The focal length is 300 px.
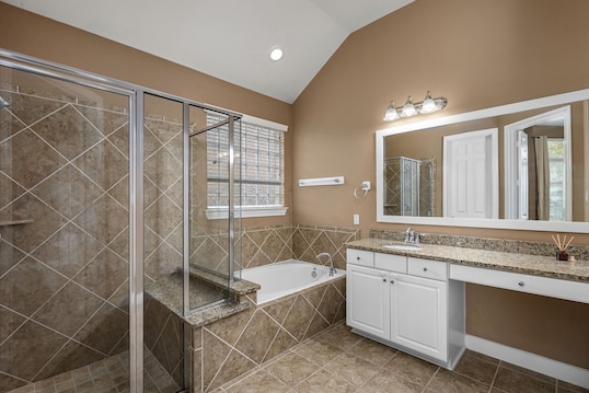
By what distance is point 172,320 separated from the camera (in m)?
1.96

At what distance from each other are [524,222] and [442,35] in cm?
167

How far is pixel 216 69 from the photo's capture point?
2997 millimetres

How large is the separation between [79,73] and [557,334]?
337 cm

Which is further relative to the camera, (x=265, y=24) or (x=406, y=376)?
(x=265, y=24)

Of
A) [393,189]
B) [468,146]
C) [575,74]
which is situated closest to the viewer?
[575,74]

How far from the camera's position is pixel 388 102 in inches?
115

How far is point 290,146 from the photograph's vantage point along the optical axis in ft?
12.5

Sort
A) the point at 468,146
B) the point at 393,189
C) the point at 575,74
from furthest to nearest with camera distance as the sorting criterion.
the point at 393,189, the point at 468,146, the point at 575,74

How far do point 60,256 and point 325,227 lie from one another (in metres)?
2.39

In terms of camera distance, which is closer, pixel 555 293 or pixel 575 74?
pixel 555 293

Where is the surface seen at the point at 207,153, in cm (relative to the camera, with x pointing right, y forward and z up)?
(-63, 219, 31)

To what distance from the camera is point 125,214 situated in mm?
1807

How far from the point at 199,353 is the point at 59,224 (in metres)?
1.19

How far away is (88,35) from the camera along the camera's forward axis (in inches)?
91.5

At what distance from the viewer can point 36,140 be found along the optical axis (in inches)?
73.9

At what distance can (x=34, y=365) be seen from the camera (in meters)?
1.85

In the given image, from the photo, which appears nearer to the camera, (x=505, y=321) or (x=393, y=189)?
(x=505, y=321)

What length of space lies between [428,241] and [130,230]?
231 centimetres

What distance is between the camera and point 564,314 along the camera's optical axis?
1.99 metres

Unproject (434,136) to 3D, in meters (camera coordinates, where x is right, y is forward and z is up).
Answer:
(1.24, 2.61, 0.53)

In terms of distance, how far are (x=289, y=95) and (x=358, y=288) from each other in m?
2.40

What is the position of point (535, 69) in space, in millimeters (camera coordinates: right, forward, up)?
(1721, 2095, 903)
